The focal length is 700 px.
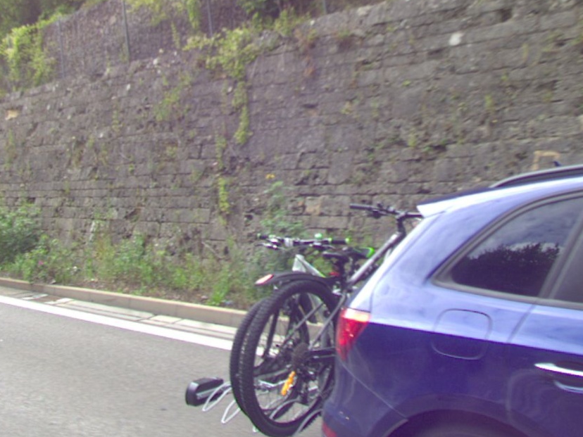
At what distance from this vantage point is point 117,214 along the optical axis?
11.8 m

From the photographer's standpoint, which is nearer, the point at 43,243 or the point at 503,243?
the point at 503,243

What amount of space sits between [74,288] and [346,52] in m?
5.54

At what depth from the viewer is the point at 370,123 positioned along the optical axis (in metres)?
8.67

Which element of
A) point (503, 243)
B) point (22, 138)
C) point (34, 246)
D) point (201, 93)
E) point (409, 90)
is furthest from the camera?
point (22, 138)

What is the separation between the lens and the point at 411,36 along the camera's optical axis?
334 inches

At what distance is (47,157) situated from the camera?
46.1 feet

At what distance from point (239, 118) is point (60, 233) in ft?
15.5

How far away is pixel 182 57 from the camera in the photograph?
38.0 feet

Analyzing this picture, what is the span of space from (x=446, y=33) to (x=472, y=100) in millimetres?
929

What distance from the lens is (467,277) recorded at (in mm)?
3794

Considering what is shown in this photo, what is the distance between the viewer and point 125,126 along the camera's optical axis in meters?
12.3

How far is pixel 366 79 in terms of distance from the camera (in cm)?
887

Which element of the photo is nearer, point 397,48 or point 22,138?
point 397,48

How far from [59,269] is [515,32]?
310 inches

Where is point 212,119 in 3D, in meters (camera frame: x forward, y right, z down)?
(10.77, -1.22, -1.49)

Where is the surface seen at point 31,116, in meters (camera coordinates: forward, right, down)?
(15.03, -5.66, -2.16)

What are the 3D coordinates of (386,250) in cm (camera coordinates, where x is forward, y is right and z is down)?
(269, 36, 12)

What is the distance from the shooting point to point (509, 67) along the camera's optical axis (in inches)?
300

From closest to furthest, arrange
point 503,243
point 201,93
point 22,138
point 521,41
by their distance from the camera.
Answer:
point 503,243 < point 521,41 < point 201,93 < point 22,138

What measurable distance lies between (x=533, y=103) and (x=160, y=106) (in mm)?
6462

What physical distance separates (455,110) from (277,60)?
3139 millimetres

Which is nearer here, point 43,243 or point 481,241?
point 481,241
